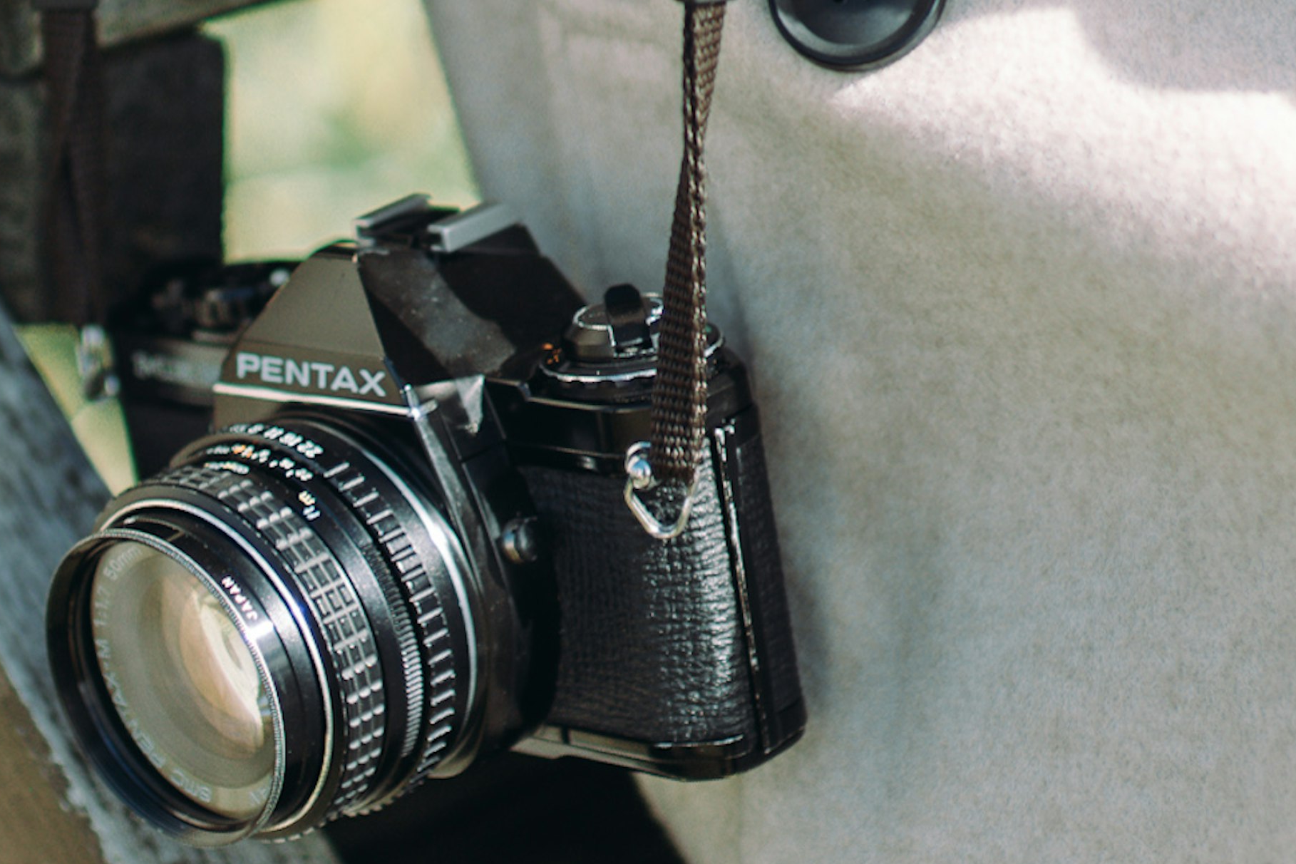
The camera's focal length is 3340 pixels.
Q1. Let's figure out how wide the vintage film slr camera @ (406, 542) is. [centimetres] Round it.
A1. 12 centimeters

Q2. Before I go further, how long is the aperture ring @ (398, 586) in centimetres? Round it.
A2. 6 centimeters

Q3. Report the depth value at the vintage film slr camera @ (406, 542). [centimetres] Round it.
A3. 58 centimeters

